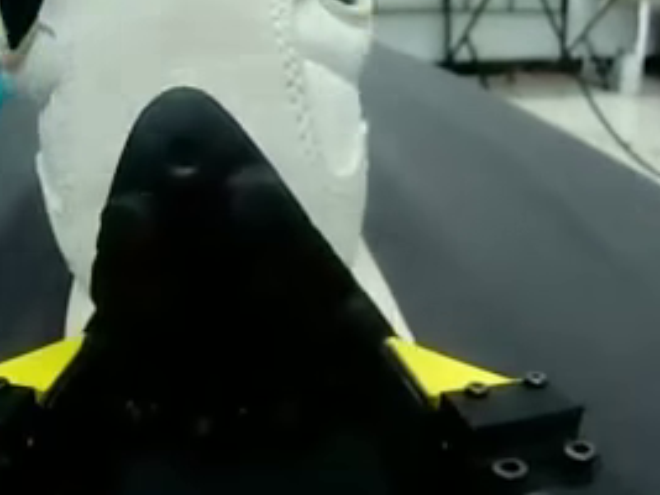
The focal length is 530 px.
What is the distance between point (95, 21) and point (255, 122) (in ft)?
0.137

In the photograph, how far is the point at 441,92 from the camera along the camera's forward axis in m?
0.377

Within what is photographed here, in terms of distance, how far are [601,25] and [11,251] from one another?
421.1 cm

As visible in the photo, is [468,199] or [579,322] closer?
[579,322]

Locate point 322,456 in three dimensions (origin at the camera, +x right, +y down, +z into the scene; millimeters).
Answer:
(0, 40, 95)

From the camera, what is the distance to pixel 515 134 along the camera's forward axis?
29.5cm

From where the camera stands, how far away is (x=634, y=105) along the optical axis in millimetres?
3025

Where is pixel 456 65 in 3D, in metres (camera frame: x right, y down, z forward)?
(0.908, -1.216, 3.406)

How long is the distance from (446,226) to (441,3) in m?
3.460

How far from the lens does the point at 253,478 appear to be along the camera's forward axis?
0.291ft

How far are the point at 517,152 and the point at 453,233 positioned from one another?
4.11 inches

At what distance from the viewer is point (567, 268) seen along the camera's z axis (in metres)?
0.174

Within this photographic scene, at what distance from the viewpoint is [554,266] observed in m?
0.177

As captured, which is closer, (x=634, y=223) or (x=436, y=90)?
(x=634, y=223)

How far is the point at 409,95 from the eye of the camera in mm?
368

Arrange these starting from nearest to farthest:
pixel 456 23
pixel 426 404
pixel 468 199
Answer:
pixel 426 404 < pixel 468 199 < pixel 456 23

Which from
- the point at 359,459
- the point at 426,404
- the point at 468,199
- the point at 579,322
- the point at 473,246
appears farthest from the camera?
the point at 468,199

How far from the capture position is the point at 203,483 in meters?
0.086

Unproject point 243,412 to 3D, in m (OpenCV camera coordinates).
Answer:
(-0.015, 0.031, 0.094)

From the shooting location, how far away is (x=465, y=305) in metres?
0.159

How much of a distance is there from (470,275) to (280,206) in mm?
112

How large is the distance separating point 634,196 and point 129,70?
8.94 inches

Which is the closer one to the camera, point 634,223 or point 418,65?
point 634,223
